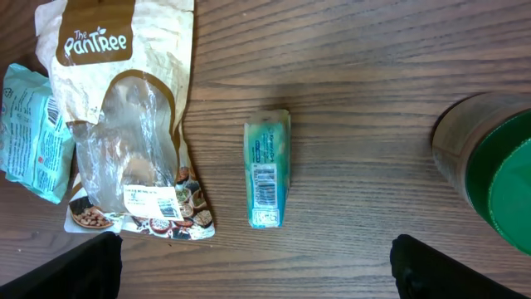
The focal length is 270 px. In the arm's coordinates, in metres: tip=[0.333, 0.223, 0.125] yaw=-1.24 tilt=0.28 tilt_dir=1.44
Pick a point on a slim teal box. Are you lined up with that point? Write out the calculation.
Slim teal box: pixel (267, 173)
Going straight down, the gripper lands at: (304, 144)
Gap right in the picture ≈ -0.018 m
Gap up in the picture ≈ -0.006 m
Picture right, in the arm's axes = (cos(yaw), sin(yaw)) = (cos(-1.24), sin(-1.24)) = (0.325, -0.946)
Picture up, in the arm's axes = (-sin(yaw), cos(yaw)) = (0.946, 0.325)
Move = gap right × picture right + gap up × picture up = -0.018 × (0.325, -0.946) + (-0.006) × (0.946, 0.325) = (-0.012, 0.015) m
Target = tip + move = (0.333, 0.223) + (-0.012, 0.015) = (0.321, 0.238) m
Distance to move = √((-0.012)² + 0.015²) = 0.019 m
Lined up (within 0.02 m)? 0.019 < 0.02, so yes
